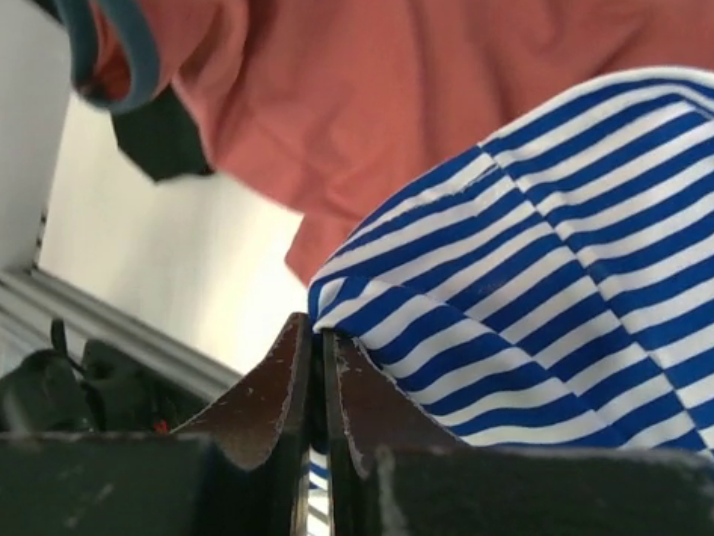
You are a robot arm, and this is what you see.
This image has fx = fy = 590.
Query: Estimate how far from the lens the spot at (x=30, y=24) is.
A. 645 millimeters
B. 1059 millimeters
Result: A.
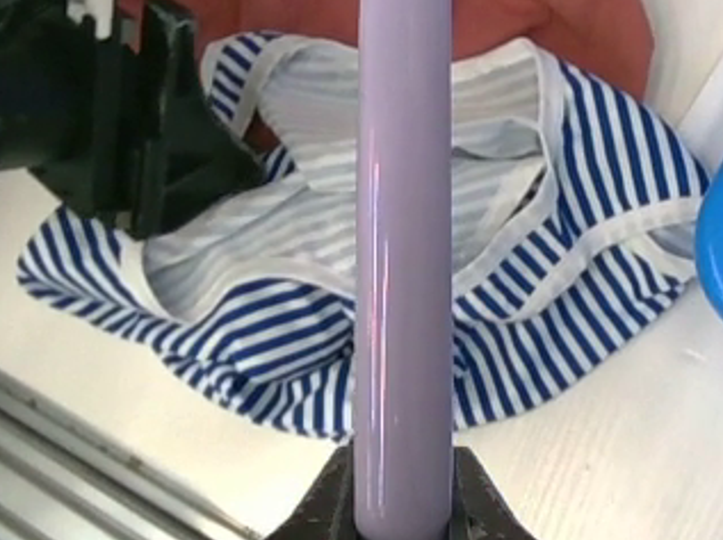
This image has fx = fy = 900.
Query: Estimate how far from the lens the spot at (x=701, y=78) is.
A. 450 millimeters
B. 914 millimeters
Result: A.
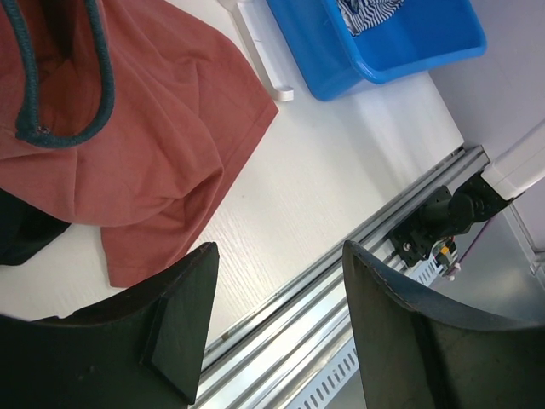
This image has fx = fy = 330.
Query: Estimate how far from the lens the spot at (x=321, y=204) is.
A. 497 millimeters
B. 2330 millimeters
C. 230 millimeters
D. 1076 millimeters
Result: A.
